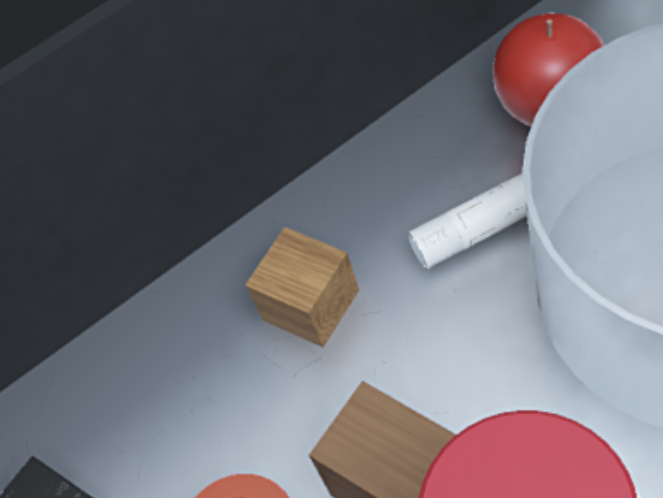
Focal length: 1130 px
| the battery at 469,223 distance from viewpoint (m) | 0.57 |
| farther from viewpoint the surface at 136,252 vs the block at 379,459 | surface at 136,252 |
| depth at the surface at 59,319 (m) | 0.58 |
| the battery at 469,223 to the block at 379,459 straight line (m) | 0.14 |
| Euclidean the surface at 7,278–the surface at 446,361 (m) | 0.21 |
